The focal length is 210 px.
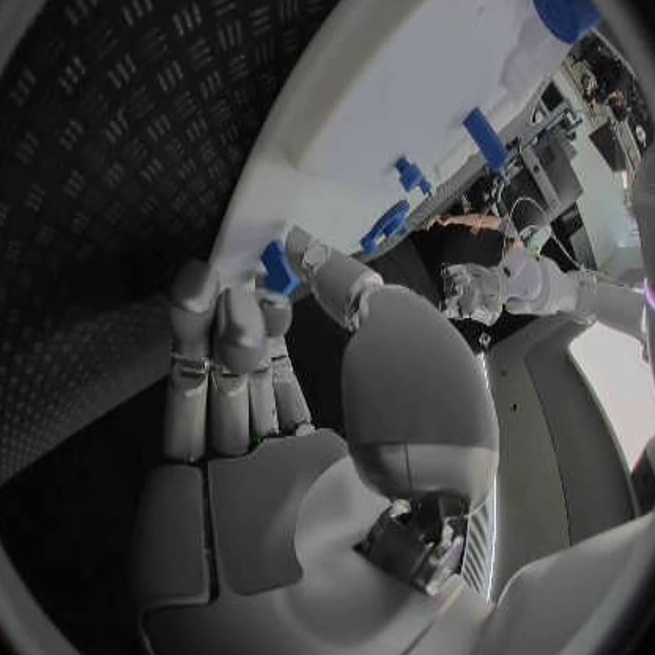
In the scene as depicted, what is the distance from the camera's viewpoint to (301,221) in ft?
0.399

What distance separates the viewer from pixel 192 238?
0.076 m

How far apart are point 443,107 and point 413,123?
23mm

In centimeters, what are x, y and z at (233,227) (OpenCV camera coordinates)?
(-4.1, -3.5, 8.2)

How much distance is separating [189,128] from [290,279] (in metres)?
0.080

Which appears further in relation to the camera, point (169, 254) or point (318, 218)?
point (318, 218)

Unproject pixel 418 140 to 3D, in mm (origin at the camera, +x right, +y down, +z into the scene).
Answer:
(51, -80, 92)

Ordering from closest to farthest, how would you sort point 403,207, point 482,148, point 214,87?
point 214,87
point 482,148
point 403,207

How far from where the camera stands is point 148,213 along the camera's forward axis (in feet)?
0.167

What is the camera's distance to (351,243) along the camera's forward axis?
0.861 feet

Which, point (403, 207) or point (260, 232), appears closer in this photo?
point (260, 232)

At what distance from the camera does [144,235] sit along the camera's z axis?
0.055 m

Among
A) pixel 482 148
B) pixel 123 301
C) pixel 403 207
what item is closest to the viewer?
pixel 123 301

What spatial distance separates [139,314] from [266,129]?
0.312 ft

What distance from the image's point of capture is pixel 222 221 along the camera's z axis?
8.1cm

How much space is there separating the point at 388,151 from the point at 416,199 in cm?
25.0

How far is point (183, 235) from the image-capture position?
0.071 m

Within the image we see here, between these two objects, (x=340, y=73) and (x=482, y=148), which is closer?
(x=340, y=73)

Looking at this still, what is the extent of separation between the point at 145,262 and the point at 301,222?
0.088 m

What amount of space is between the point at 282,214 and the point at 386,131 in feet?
0.195

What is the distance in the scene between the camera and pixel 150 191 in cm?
4.6

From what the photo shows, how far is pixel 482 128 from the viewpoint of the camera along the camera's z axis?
0.091 metres

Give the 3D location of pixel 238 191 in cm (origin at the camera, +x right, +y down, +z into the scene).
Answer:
(-3.4, -4.2, 7.0)
